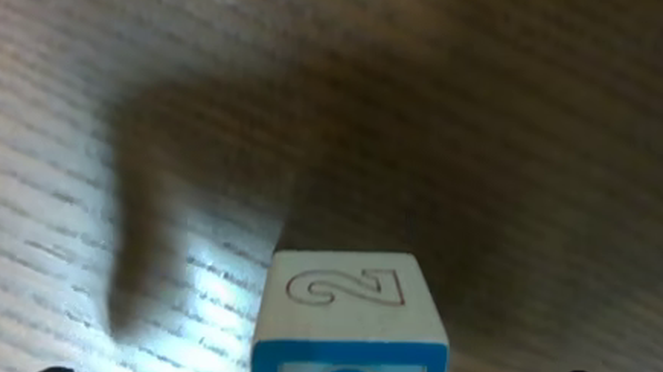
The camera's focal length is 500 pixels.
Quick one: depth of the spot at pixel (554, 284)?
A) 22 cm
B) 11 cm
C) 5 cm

B

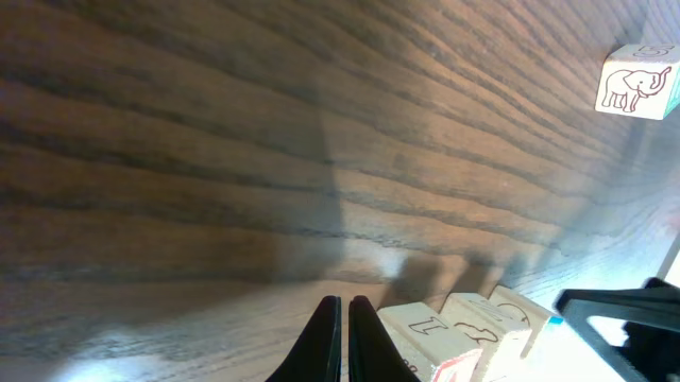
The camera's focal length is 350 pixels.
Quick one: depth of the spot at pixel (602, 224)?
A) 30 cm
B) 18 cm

A

